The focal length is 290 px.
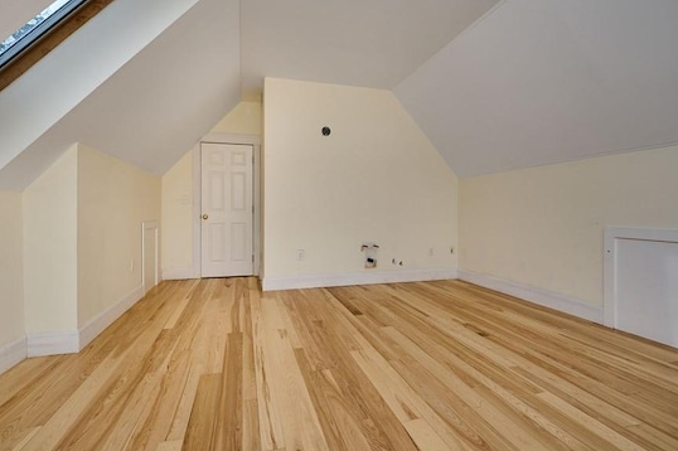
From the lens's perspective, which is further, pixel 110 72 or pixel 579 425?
pixel 110 72

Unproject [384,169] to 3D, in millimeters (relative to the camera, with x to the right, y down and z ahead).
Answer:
(556, -703, 3646)

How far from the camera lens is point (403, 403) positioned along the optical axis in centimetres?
133

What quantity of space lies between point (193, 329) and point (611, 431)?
7.70 feet

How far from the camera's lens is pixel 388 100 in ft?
11.9

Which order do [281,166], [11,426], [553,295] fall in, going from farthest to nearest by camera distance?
[281,166] > [553,295] > [11,426]

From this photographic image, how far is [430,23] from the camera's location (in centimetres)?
228

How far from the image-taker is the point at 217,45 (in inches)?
89.8

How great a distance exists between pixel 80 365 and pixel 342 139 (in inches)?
119

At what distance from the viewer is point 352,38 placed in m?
2.46

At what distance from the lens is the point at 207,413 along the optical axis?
122cm

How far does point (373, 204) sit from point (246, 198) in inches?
69.0

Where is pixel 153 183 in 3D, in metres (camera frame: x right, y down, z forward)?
(-2.17, -0.49, 3.27)

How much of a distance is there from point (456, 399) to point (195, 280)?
334 centimetres

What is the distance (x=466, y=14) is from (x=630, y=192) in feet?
5.83

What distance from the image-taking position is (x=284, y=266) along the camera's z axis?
329cm

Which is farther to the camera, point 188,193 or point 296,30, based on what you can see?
point 188,193

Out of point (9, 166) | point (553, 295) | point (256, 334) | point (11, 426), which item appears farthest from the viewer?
point (553, 295)

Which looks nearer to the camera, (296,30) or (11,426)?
(11,426)

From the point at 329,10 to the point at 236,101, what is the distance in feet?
6.89

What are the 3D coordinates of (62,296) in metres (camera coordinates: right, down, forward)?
(-1.70, 0.43, 1.70)

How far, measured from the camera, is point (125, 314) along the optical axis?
2.38 m

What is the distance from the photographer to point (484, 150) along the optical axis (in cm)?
324
